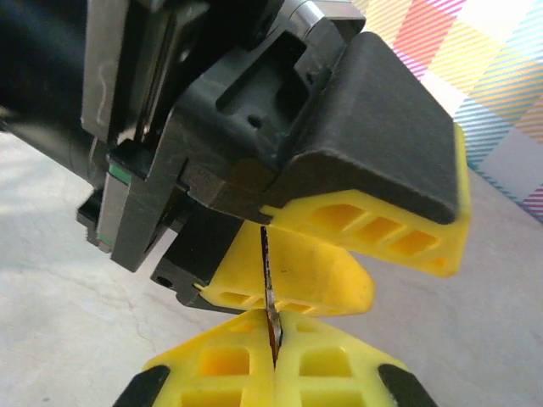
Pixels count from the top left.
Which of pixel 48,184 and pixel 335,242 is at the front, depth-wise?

pixel 335,242

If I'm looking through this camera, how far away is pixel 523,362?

356mm

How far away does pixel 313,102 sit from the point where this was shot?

69mm

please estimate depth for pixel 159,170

64mm

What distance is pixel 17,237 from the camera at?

357mm

